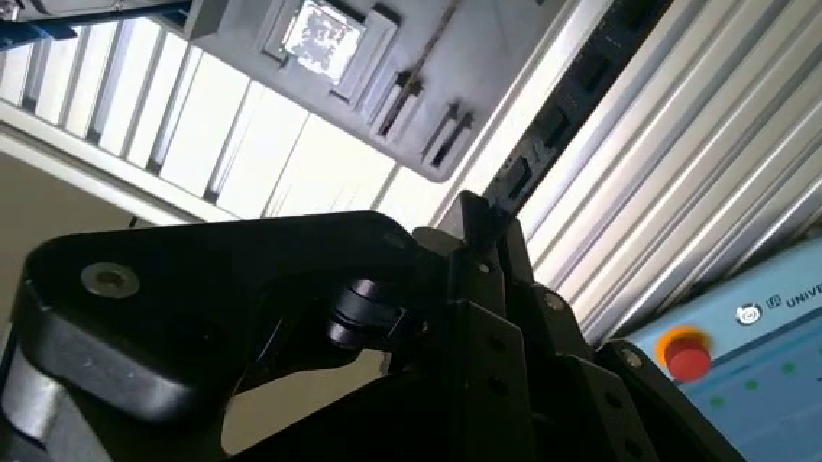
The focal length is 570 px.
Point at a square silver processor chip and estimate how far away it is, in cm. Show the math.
Position in the image: (323, 36)
Edge pixels: (292, 22), (352, 55)
Size in the image = sqrt((352 - 292)^2 + (55 - 22)^2) = 68 px
Real size ≈ 3.6 cm
Distance = focal length * real size / size in the image = 570 * 3.6 / 68 = 30.2 cm
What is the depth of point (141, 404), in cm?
6.6
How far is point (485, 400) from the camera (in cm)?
7.7
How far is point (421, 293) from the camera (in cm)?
11.0
